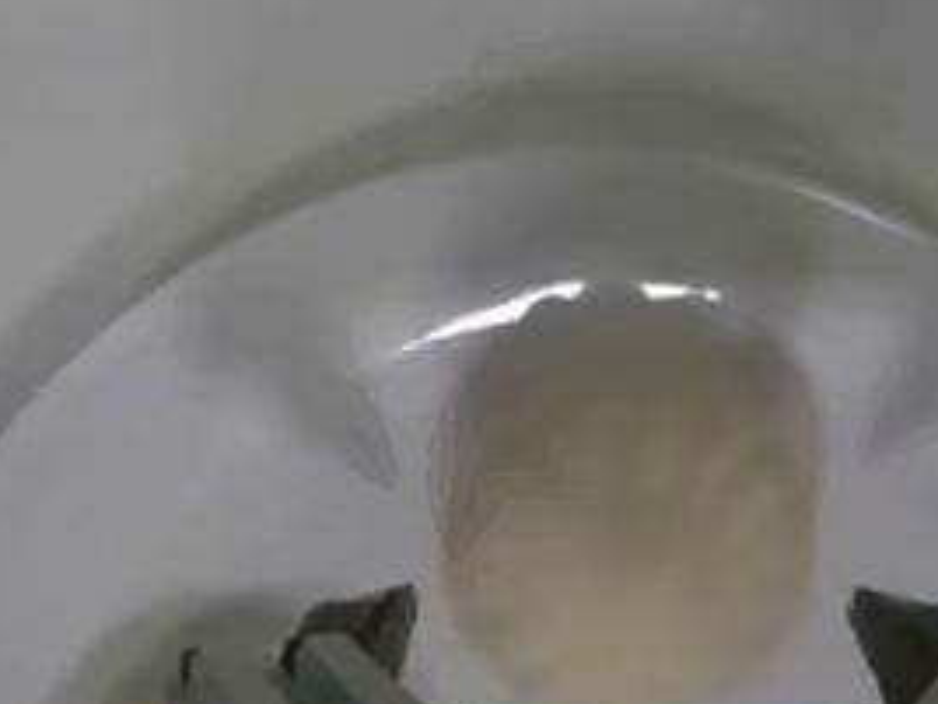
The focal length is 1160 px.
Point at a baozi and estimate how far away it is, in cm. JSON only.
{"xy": [624, 499], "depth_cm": 26.1}
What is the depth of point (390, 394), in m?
0.25
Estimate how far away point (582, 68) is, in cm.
26.9
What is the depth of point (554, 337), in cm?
25.9
